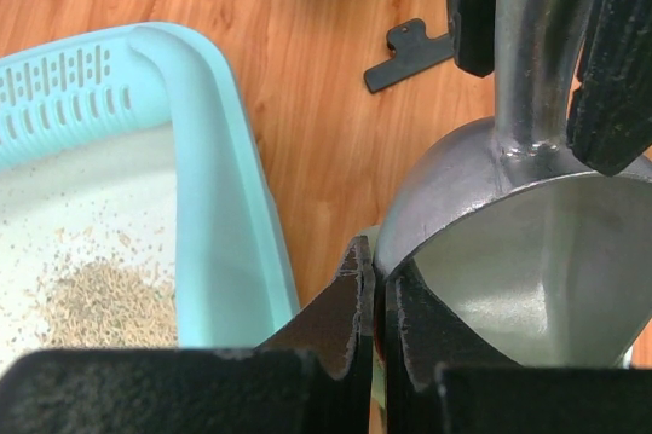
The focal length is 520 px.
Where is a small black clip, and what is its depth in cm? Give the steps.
Pixel: (409, 52)
Endpoints: (393, 28), (415, 74)
Size in the image = sqrt((415 - 393)^2 + (74 - 28)^2) = 51 px
Real size: about 4.7 cm
Distance = focal length * real size / size in the image = 520 * 4.7 / 51 = 47.9 cm
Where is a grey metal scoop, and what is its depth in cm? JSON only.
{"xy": [553, 247], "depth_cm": 15.8}
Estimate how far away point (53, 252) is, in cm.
46.3
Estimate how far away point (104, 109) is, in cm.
38.6
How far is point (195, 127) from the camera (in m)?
0.343
